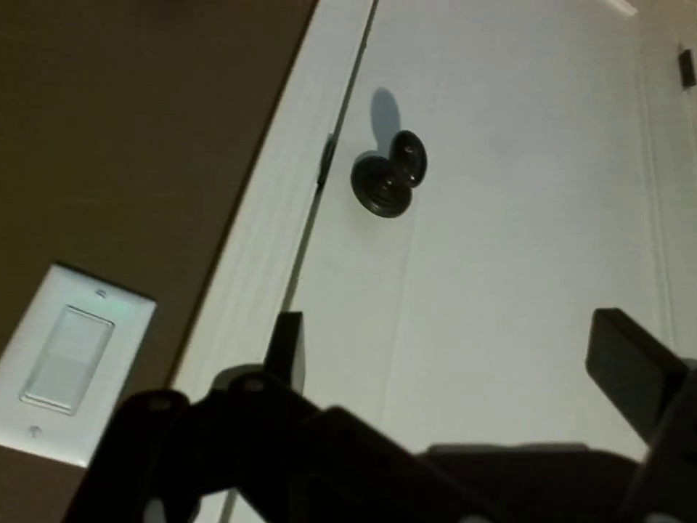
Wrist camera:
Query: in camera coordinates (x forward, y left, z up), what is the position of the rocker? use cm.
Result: [35.3, 18.6, -6.4]
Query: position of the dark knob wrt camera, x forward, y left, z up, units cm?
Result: [52.6, -3.9, 8.8]
